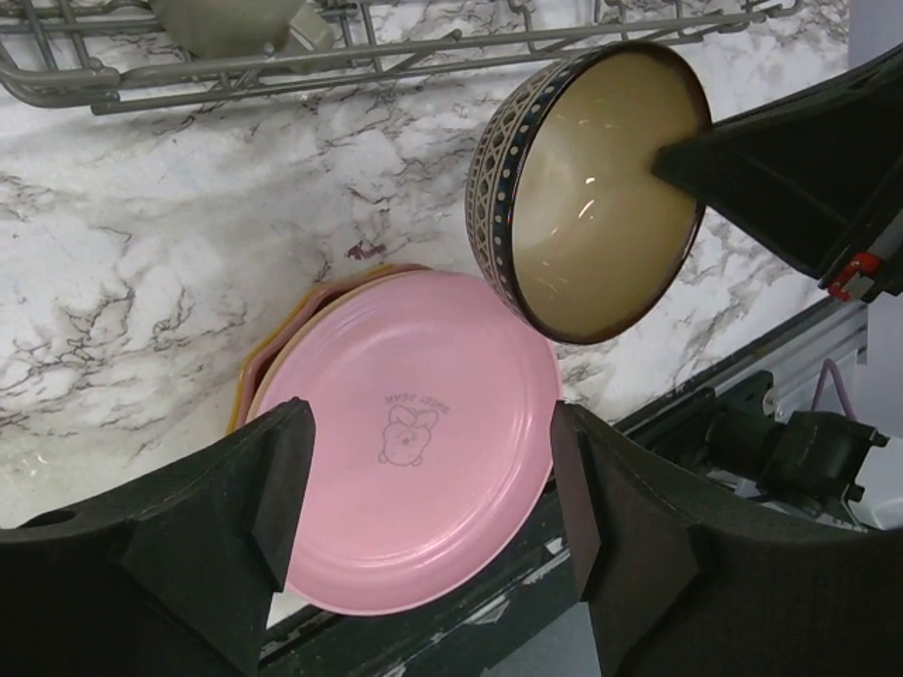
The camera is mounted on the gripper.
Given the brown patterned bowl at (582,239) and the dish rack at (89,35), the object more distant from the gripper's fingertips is the dish rack.
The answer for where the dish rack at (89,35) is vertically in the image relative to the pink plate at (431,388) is up.
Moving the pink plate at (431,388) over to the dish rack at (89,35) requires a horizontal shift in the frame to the left.
